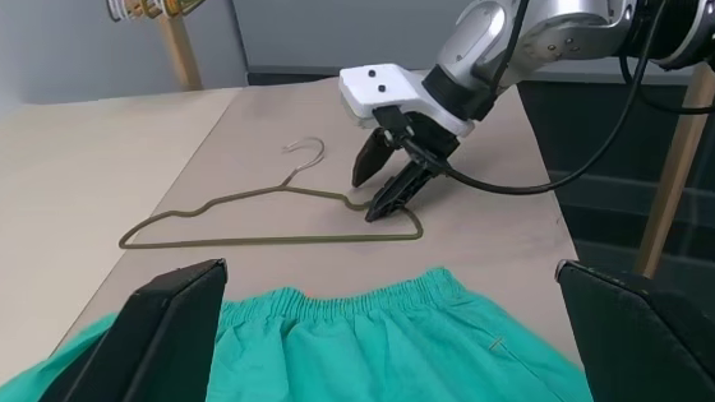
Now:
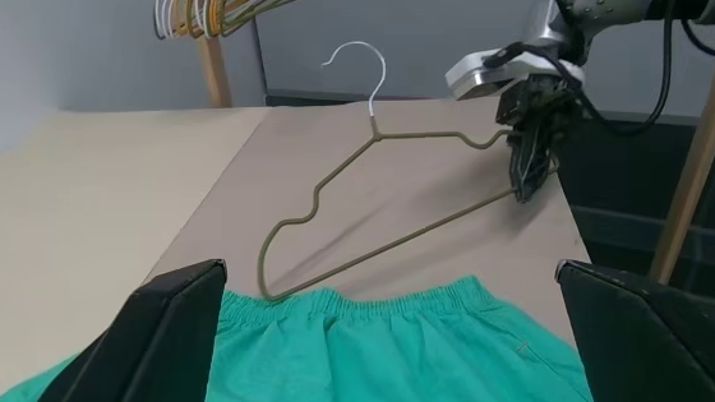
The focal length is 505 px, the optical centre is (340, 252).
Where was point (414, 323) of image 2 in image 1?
[379, 323]
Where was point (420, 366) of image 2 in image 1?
[386, 372]
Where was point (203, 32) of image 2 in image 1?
[161, 11]
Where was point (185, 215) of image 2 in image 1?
[147, 210]
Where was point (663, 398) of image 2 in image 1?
on the gripper
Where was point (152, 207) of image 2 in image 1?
[113, 203]
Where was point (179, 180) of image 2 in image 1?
[142, 172]
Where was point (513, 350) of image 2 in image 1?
[486, 349]
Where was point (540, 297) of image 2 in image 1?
[518, 286]
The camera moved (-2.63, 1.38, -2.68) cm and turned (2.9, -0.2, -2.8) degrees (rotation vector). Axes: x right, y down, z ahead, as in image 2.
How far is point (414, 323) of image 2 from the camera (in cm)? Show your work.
Same point in image 1: (379, 323)
Lens distortion: small
Without the rotation = (379, 323) rotated by (-2.9, 0.2, 2.8) degrees = (377, 351)
Shift in x = 377 − 414 = -37 px
Pixels from centre = 377 − 340 = 37 px
Depth = (focal length × move right − pixels from centre × move ahead) ÷ shift = (505 × (-2.63) − 37 × (-2.68)) ÷ (-37) = (-1328.15 − (-99.16)) ÷ (-37) = -1228.99 ÷ (-37) = 33.2 cm
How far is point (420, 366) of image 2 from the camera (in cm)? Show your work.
Same point in image 1: (386, 372)
Lens distortion: small
Without the rotation = (386, 372) rotated by (-2.9, 0.2, 2.8) degrees = (382, 402)
Shift in x = 382 − 420 = -38 px
Pixels from centre = 382 − 340 = 42 px
Depth = (focal length × move right − pixels from centre × move ahead) ÷ shift = (505 × (-2.63) − 42 × (-2.68)) ÷ (-38) = (-1328.15 − (-112.56)) ÷ (-38) = -1215.59 ÷ (-38) = 32.0 cm
